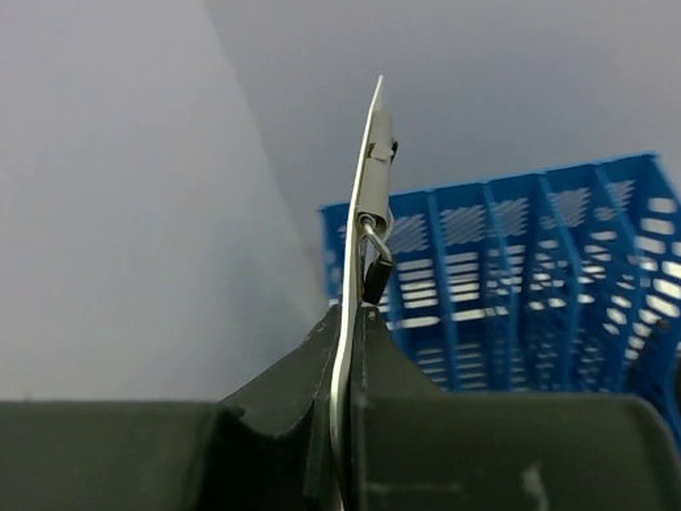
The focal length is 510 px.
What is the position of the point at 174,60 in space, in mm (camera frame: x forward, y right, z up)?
(406, -128, 151)

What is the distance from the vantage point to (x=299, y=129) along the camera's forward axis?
562mm

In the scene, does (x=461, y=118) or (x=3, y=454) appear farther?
(x=461, y=118)

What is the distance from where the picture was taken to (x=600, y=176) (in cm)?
45.0

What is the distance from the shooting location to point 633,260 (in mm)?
404

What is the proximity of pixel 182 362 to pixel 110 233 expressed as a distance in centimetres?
11.3

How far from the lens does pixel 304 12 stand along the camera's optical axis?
1.517ft

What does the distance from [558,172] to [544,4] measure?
0.492 feet

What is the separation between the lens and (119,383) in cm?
30.0

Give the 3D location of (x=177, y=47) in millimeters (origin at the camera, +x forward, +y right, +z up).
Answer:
(409, -127, 163)

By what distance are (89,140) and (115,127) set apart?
0.030 m

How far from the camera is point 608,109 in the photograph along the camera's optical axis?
52.6 cm

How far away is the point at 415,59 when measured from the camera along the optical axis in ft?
1.617

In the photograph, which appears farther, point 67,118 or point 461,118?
point 461,118

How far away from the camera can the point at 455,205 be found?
0.498 meters

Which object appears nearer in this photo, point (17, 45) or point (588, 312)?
point (17, 45)

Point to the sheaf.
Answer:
(372, 164)

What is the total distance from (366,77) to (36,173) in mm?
338
